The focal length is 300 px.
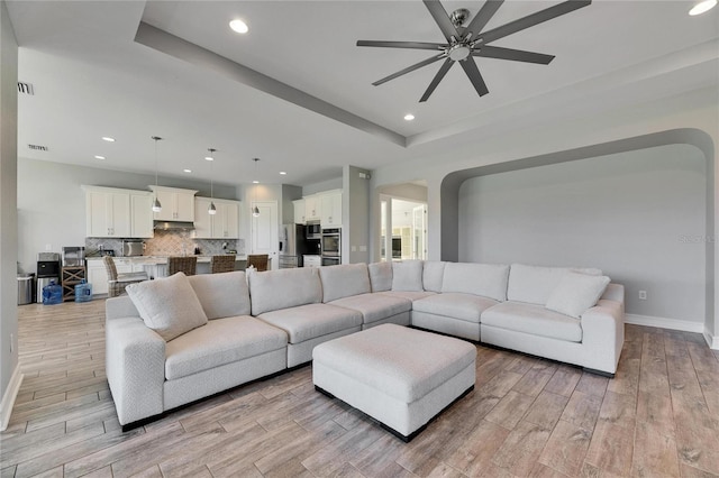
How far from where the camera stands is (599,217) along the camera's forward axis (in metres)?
4.31

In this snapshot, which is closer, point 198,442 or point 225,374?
point 198,442

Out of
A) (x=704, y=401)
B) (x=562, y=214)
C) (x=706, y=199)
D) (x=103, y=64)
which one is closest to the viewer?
(x=704, y=401)

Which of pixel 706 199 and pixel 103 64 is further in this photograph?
pixel 706 199

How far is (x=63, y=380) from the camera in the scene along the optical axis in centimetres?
244

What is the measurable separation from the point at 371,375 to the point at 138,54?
3.07 meters

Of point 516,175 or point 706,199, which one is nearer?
point 706,199

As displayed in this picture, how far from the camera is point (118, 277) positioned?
14.7ft

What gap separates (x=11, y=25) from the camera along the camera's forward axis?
2082 mm

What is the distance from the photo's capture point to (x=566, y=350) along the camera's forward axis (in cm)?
271

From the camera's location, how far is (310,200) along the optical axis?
7.41 metres

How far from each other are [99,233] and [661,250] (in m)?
9.50

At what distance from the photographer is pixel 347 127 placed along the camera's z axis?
4.00 m

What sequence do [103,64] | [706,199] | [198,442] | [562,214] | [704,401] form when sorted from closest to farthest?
[198,442] < [704,401] < [103,64] < [706,199] < [562,214]

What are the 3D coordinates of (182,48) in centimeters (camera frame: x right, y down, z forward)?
(-150, -162, 252)

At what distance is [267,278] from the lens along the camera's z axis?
3182 mm

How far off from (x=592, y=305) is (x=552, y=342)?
1.68 feet

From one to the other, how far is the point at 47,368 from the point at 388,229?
5833 millimetres

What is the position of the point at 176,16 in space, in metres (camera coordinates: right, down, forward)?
(-1.39, -1.70, 2.26)

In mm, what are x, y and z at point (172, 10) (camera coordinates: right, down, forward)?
(-1388, -1696, 2205)

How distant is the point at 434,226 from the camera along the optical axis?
5309 mm

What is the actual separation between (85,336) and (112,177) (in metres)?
4.29

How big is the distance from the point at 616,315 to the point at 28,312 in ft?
25.5
